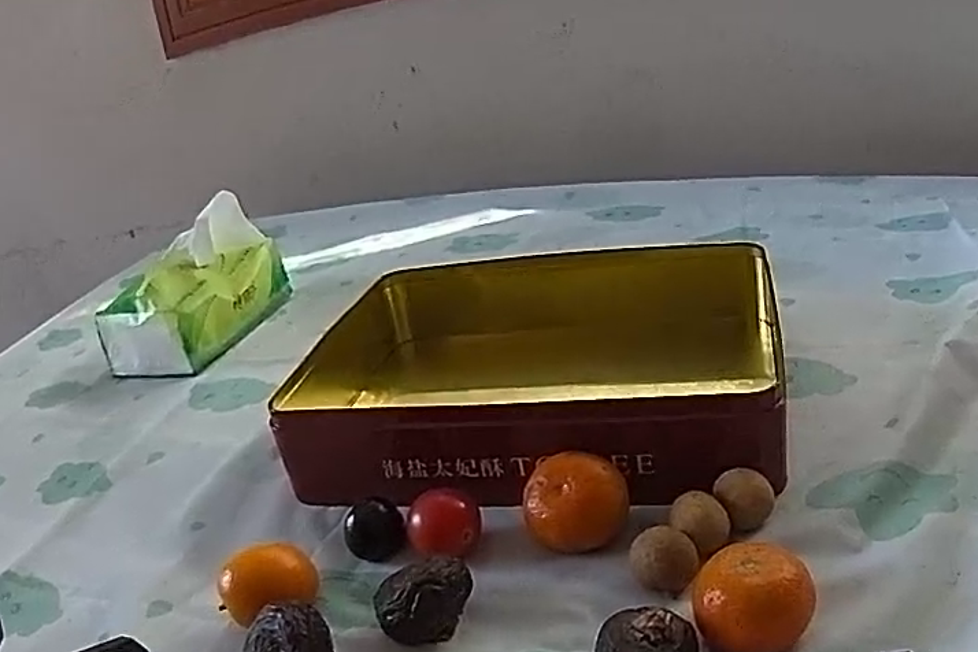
From the camera's view, the orange at [752, 592] is not on which side of the dark wrinkled fruit at [425, 599]: right or left?
[1] left
[2] right
=> 1
In standard image pixel coordinates, would the check x(the dark wrinkled fruit at [425, 599]) > x(the orange at [752, 592]) pass?
[1] no
[2] yes
=> 1
